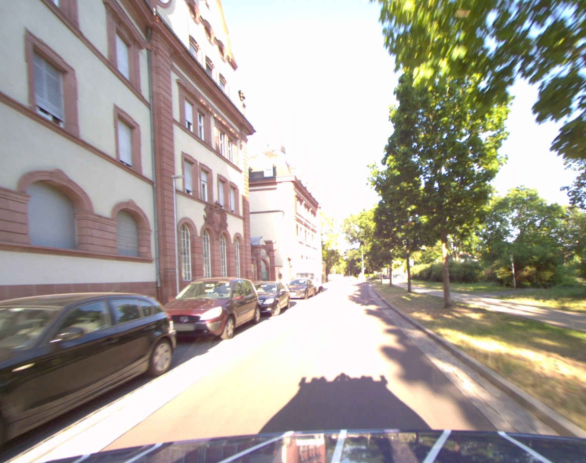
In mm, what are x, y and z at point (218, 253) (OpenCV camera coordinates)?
(-5134, 1744, 23260)

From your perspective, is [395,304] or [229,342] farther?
[395,304]

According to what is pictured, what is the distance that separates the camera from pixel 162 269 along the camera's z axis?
693 inches

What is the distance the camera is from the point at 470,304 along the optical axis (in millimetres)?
12007

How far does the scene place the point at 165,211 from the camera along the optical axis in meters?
18.8

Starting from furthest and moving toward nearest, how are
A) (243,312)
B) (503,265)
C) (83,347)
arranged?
(503,265) → (243,312) → (83,347)

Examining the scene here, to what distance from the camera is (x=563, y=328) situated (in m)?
6.23

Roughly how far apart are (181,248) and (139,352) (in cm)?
1550

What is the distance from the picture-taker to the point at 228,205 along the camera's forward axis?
2562 centimetres

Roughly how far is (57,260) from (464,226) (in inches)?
540

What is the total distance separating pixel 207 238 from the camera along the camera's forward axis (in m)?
22.9

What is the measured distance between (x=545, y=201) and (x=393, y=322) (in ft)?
247

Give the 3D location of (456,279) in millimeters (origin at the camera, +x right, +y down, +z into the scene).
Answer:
(14951, 4293, 25599)

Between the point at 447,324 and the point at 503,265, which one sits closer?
the point at 447,324

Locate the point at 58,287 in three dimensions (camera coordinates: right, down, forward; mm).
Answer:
(-7562, 1940, 11431)

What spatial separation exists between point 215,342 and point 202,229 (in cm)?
1480

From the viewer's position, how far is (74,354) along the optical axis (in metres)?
3.72

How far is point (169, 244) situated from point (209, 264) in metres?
5.00

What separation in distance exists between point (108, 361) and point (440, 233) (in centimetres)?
889

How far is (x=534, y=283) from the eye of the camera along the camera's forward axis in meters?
14.8

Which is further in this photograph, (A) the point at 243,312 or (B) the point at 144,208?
(B) the point at 144,208

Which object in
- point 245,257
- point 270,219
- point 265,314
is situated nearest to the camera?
point 265,314

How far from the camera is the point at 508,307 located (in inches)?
396
